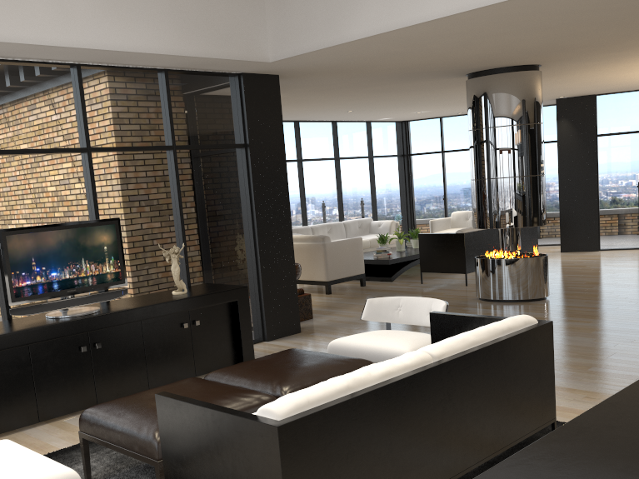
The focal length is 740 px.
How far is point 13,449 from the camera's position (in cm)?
349

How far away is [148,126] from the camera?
268 inches

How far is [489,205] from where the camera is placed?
8.79 meters

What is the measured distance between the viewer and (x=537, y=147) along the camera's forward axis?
860 cm

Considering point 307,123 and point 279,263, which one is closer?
point 279,263

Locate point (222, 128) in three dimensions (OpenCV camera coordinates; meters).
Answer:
(-0.96, -1.09, 7.38)

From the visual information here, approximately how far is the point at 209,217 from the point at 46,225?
6.34ft

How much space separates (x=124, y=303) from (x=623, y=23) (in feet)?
15.9

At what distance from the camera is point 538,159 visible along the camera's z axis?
861 centimetres

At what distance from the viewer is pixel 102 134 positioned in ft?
21.3

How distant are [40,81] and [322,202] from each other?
324 inches

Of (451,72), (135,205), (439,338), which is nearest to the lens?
(439,338)

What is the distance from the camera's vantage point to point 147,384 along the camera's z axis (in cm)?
595

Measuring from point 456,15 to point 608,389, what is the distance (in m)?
2.93

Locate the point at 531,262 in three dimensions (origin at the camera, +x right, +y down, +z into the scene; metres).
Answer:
(2.51, 0.28, 8.67)

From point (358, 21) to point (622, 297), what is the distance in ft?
15.3

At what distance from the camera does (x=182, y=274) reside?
704cm

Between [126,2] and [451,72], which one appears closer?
[126,2]

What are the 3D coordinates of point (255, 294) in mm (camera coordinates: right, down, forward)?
(-669, 577, 7664)

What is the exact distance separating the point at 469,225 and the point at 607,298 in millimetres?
5468

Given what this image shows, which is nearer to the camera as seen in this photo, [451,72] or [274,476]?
[274,476]

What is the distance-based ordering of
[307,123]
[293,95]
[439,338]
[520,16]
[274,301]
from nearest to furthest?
[439,338] < [520,16] < [274,301] < [293,95] < [307,123]

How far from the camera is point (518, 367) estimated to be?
3762 millimetres
